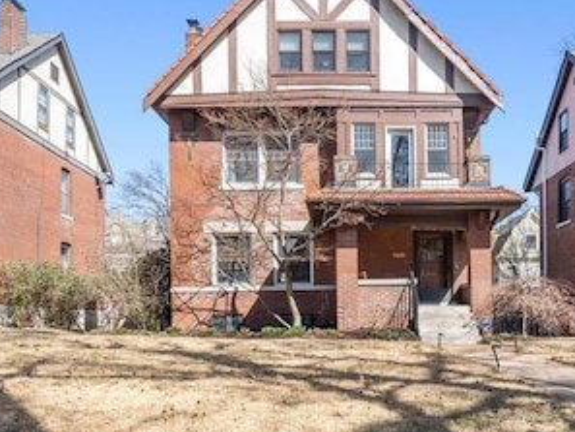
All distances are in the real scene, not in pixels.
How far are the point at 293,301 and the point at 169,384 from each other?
32.6 ft

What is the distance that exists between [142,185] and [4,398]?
723 inches

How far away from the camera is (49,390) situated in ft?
22.4

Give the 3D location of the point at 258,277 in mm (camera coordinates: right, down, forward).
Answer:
(-765, 1749, 18608)

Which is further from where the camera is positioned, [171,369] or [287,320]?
[287,320]

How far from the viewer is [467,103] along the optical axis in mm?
18726

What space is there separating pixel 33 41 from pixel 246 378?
21707 millimetres

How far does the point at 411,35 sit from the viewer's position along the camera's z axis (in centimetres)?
1922

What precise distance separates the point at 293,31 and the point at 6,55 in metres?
10.2

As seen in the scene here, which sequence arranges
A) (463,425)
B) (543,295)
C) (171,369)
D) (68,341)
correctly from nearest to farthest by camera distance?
(463,425) → (171,369) → (68,341) → (543,295)

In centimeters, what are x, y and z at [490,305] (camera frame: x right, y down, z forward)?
(515, 224, 1616)

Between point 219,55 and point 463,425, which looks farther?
point 219,55

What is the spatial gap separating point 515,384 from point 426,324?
335 inches

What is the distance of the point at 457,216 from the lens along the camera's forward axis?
55.7 ft

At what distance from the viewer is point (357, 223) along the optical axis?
16525mm

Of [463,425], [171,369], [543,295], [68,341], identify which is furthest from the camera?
[543,295]

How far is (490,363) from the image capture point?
9.20m

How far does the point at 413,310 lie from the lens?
1655cm

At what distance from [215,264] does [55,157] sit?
10.1 metres

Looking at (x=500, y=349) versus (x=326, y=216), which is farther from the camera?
(x=326, y=216)

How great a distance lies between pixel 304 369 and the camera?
8.19 metres

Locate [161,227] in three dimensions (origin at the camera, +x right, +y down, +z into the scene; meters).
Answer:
(-3.94, 0.43, 21.98)

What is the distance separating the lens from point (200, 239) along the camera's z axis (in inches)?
744
